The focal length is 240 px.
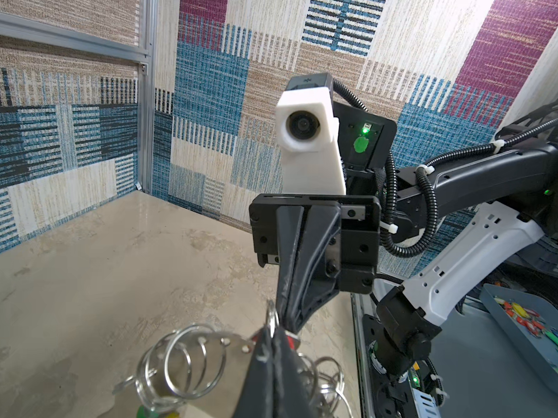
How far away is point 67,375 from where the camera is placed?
32.9 cm

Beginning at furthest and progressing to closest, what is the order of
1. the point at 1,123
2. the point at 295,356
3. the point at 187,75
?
the point at 187,75 > the point at 1,123 > the point at 295,356

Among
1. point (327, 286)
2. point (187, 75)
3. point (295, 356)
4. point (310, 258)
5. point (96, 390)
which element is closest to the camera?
point (295, 356)

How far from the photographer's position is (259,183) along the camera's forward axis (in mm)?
752

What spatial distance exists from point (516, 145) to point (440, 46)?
0.340 meters

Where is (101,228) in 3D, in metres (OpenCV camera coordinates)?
(-0.443, 0.045, 0.589)

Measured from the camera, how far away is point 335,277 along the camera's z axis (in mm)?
180

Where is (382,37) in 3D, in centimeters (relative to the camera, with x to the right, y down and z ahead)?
(23.6, -36.7, 54.8)

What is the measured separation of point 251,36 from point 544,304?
1102 millimetres

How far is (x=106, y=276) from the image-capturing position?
477mm

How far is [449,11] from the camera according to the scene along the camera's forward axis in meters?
0.510

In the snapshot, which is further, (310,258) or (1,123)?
(1,123)

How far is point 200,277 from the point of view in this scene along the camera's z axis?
1.783ft

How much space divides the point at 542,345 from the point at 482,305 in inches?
5.02

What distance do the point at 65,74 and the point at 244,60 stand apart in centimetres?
40.2

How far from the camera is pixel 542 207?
0.327 metres

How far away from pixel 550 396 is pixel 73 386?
2.875 feet

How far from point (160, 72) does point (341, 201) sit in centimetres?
73.1

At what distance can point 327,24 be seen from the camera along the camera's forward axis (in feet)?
1.830

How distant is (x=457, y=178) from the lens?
0.946ft

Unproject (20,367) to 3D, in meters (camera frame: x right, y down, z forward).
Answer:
(-0.349, 0.201, 0.320)

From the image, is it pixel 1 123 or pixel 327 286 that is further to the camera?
pixel 1 123
